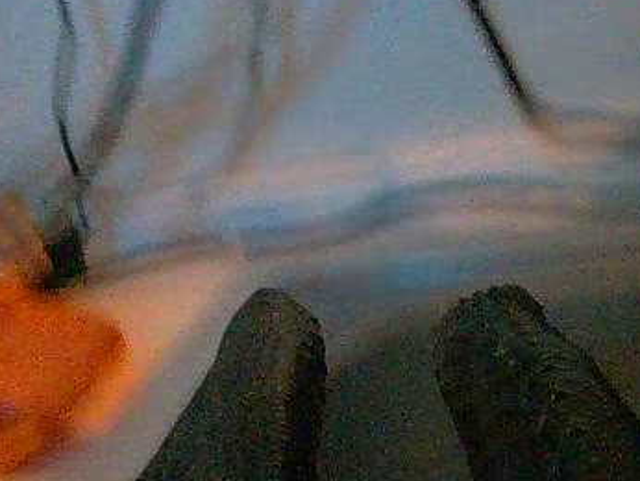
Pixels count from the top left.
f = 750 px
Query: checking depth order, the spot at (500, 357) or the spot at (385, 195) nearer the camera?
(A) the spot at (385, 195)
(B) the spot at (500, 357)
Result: B
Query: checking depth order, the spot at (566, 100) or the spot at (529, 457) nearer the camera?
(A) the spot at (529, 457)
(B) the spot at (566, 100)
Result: A
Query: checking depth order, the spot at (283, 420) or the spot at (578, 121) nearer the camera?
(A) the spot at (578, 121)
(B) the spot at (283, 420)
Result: B
